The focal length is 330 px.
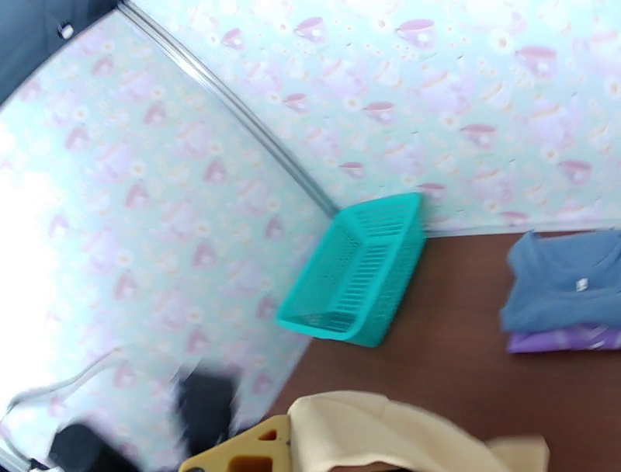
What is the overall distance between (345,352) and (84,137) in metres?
0.70

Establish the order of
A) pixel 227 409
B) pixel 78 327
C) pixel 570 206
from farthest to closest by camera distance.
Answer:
pixel 78 327 → pixel 570 206 → pixel 227 409

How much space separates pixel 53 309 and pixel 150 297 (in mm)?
217

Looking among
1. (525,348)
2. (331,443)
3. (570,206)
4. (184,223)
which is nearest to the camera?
(331,443)

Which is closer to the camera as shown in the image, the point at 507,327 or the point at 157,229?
the point at 507,327

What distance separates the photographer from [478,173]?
0.52m

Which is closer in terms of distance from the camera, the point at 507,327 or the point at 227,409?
the point at 227,409

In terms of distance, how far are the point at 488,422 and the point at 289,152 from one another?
0.70 metres

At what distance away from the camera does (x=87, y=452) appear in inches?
5.96

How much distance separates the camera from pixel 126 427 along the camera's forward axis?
1.826ft

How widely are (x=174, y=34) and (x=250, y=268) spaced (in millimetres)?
596

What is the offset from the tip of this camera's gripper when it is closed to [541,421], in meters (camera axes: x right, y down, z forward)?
(0.309, 0.163, 0.200)

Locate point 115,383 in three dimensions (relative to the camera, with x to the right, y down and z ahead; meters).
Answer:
(-0.389, 0.260, 0.553)

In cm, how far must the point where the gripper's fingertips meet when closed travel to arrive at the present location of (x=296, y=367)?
65.6

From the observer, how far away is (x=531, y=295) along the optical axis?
14.71 inches

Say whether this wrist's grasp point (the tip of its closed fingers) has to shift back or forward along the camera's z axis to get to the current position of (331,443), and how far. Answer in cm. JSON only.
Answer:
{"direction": "back", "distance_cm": 1.9}

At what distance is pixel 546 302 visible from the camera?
0.35 metres

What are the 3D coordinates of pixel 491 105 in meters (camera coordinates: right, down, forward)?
(0.293, -0.237, 0.397)

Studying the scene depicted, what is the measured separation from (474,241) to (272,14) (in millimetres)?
580

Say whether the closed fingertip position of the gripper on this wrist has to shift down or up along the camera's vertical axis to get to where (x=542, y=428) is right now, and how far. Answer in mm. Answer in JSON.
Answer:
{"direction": "down", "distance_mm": 171}

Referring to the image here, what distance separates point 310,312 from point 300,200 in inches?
10.93

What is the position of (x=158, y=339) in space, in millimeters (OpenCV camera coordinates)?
(-301, 170, 619)

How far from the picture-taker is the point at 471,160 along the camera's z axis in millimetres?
508

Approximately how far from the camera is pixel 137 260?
59.4 cm

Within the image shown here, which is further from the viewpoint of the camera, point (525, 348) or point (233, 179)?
point (233, 179)

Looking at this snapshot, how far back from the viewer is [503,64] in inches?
12.95

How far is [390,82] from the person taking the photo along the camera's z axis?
1.552 feet
